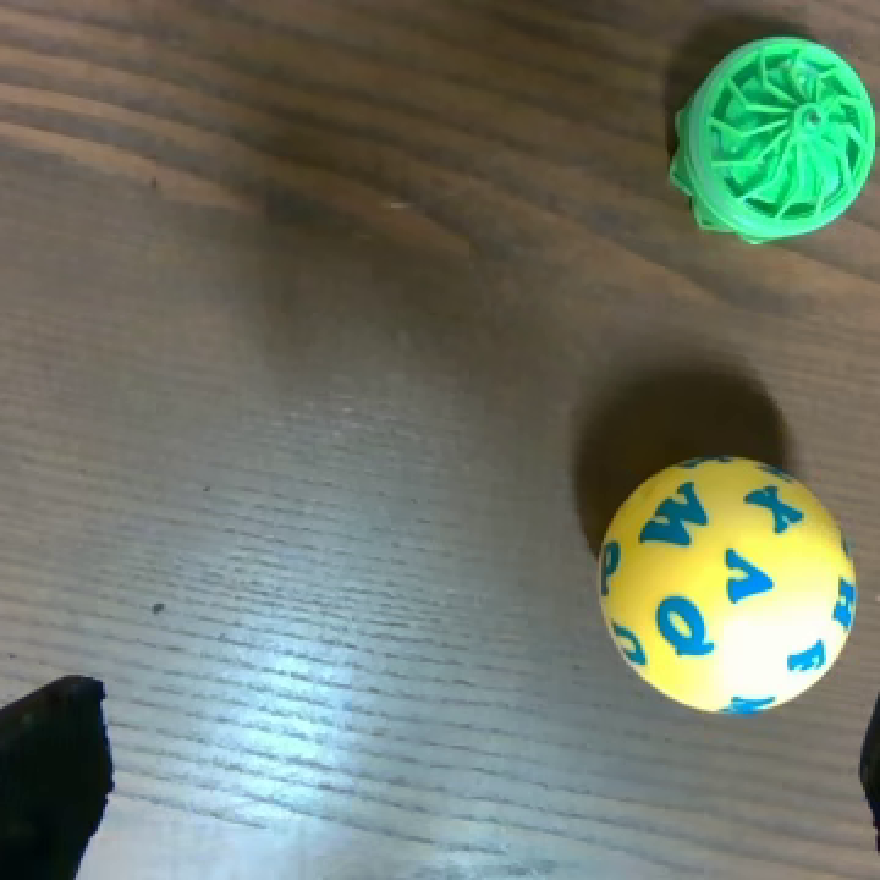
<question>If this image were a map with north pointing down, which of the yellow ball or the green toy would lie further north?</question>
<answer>the yellow ball</answer>
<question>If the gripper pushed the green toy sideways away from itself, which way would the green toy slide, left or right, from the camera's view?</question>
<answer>right</answer>
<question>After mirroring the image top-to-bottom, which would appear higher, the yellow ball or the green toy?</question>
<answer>the yellow ball</answer>
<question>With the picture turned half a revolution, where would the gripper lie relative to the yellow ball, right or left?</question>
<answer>right</answer>
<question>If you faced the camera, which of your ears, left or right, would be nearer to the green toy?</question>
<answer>left</answer>
